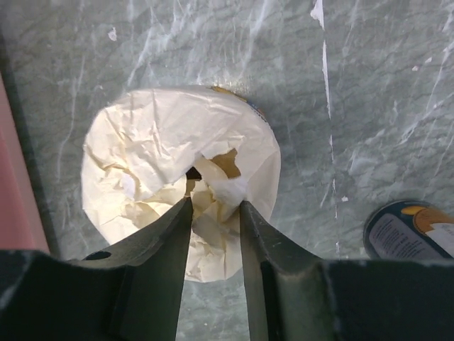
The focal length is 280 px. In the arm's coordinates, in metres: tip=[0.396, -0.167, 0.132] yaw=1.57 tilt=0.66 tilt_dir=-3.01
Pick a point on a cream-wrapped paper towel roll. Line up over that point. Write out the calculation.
Cream-wrapped paper towel roll: pixel (144, 140)
Going straight down, the gripper lands at: (215, 205)
Error right in the image ≈ -0.032 m
Error up in the image ≈ 0.036 m
Image right, in the arm's axes = (cos(yaw), sin(yaw)) = (cos(1.57), sin(1.57)) = (0.001, 1.000)
Image up, in the arm's axes = (-sin(yaw), cos(yaw)) = (-1.000, 0.001)
Move = error right * image right + error up * image up = -0.032 * (0.001, 1.000) + 0.036 * (-1.000, 0.001) = (-0.036, -0.032) m
New position = tip + move = (0.396, -0.167) + (-0.036, -0.032) = (0.360, -0.199) m
Length of the move = sqrt((-0.036)^2 + (-0.032)^2) = 0.048 m
Lined up to begin with (within 0.02 m)? 0.048 >= 0.02, so no
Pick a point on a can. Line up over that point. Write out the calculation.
Can: pixel (407, 229)
Going straight down, the gripper lands at: (215, 205)
Error right in the image ≈ 0.136 m
Error up in the image ≈ -0.037 m
Image right, in the arm's axes = (cos(yaw), sin(yaw)) = (cos(1.57), sin(1.57)) = (0.001, 1.000)
Image up, in the arm's axes = (-sin(yaw), cos(yaw)) = (-1.000, 0.001)
Move = error right * image right + error up * image up = 0.136 * (0.001, 1.000) + (-0.037) * (-1.000, 0.001) = (0.037, 0.136) m
New position = tip + move = (0.396, -0.167) + (0.037, 0.136) = (0.433, -0.031) m
Length of the move = sqrt(0.037^2 + 0.136^2) = 0.141 m
Lined up to begin with (within 0.02 m)? 0.141 >= 0.02, so no
